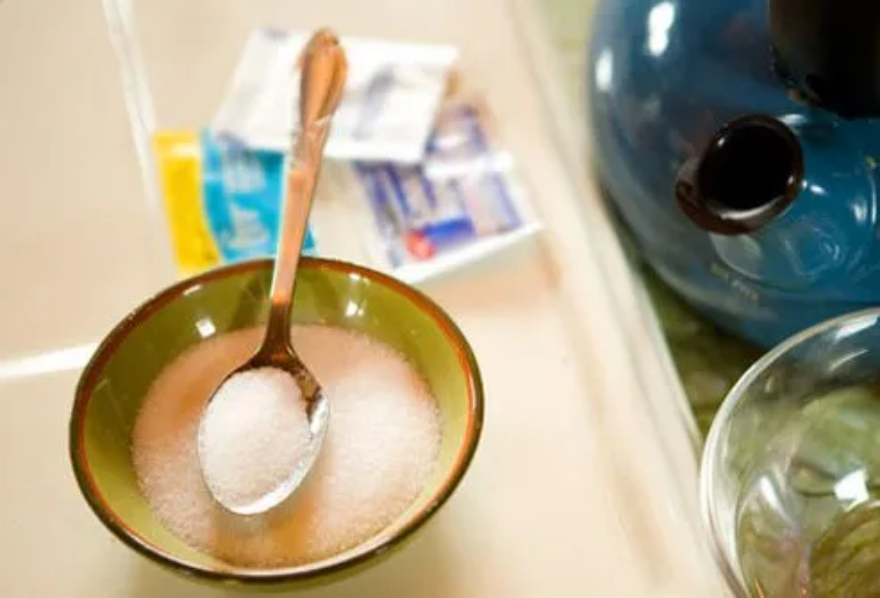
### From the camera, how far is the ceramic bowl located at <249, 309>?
About 525 mm.

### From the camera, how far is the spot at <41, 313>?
About 562 mm.

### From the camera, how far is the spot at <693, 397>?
About 544 mm.

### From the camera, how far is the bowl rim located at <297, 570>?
About 450 mm.

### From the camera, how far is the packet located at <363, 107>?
About 625 mm.

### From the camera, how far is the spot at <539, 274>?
About 581 mm.

